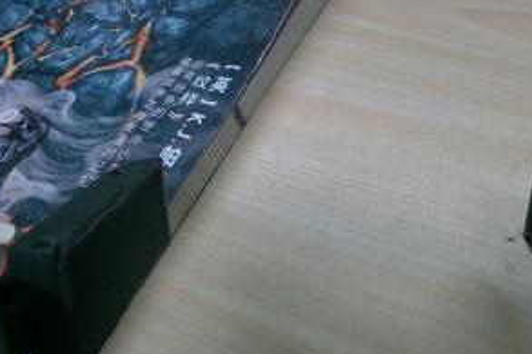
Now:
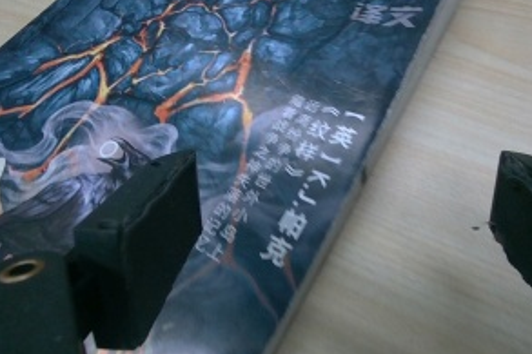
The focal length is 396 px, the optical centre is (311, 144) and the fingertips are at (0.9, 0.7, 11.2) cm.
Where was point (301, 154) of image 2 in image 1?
[183, 102]
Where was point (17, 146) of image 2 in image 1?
out of view
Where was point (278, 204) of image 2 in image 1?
[159, 142]
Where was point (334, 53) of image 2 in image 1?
[223, 22]
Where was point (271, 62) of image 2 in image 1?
[166, 34]
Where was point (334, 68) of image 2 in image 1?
[221, 33]
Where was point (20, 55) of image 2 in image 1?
out of view
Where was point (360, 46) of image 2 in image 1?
[244, 14]
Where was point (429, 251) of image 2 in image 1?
[295, 174]
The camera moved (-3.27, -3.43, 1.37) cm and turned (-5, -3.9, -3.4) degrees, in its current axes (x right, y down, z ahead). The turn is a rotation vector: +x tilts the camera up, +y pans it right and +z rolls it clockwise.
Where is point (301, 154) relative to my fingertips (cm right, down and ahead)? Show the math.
Match in image 1: (183, 102)
Lens distortion: small
With the camera's turn undone = (183, 102) rotated by (5, 3.9, 3.4) degrees = (214, 61)
Disparity in y = 61 - 154 = -93 px
Pixels from centre = 61 - 144 = -83 px
Depth = (focal length · move down - pixels from centre · move ahead) / disparity = (396 · (-3.43) - (-83) · 1.37) / (-93) = (-1358.28 - (-113.71)) / (-93) = -1244.57 / (-93) = 13.4 cm
Right of the camera = (x - centre x) · depth / focal length = (301 - 311) · 13.4 / 396 = -0.3 cm
Down from the camera = (y - centre y) · depth / focal length = (154 - 144) · 13.4 / 396 = 0.3 cm
From the fingertips = (right, down, depth) - fingertips = (-0.3, 0.3, 13.4) - (0.9, 0.7, 11.2) = (-1.2, -0.4, 2.2) cm
Between the fingers? no
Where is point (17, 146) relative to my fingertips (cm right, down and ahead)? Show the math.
Match in image 1: out of view, so can't triangulate
Estimated depth ≈ 15.8 cm
Right of the camera ≈ -11.9 cm
Down from the camera ≈ 0.1 cm
From the fingertips = (right, down, depth) - fingertips = (-11.9, 0.1, 15.8) - (0.9, 0.7, 11.2) = (-12.8, -0.6, 4.6) cm
Between the fingers? no
